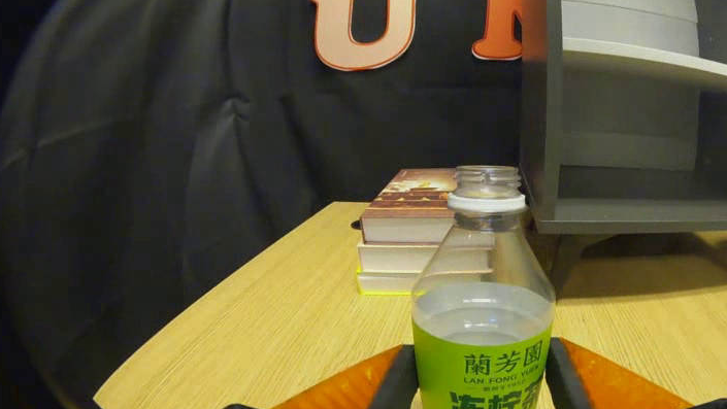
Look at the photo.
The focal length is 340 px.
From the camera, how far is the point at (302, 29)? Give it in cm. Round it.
78
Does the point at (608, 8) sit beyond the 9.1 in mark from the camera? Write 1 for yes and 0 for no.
1
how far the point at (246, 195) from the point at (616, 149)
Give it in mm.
897
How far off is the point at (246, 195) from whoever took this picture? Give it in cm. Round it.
91
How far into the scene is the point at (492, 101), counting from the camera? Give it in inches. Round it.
25
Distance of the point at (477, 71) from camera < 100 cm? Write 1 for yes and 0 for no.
1
